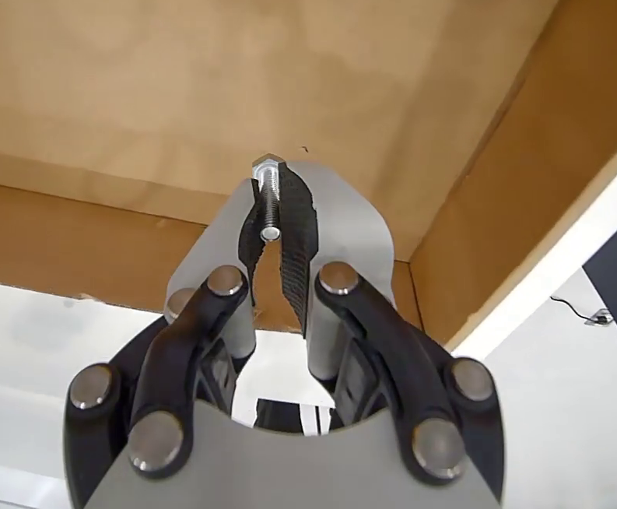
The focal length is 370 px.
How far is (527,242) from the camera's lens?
14.4 cm

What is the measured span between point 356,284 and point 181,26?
0.132 meters

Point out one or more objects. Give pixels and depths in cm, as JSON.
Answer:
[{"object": "threaded steel bolt", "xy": [268, 208], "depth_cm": 12.3}]

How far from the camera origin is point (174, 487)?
0.059 metres

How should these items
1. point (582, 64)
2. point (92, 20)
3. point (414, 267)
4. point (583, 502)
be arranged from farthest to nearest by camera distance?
1. point (583, 502)
2. point (414, 267)
3. point (92, 20)
4. point (582, 64)

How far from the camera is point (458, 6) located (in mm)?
131

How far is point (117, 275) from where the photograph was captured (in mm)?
194

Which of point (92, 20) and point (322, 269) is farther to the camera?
point (92, 20)

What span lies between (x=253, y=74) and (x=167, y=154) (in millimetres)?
67

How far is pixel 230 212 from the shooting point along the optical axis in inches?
4.38

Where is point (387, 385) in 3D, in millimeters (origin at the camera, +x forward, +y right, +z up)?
(73, 14, -24)

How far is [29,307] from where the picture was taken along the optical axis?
0.667 ft

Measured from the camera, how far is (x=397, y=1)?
131 millimetres

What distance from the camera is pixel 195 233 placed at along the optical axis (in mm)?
224

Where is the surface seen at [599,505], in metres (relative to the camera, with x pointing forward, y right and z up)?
(3.393, 2.497, -2.166)

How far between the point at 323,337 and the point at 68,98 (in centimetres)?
17.3

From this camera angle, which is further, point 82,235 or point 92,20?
point 82,235
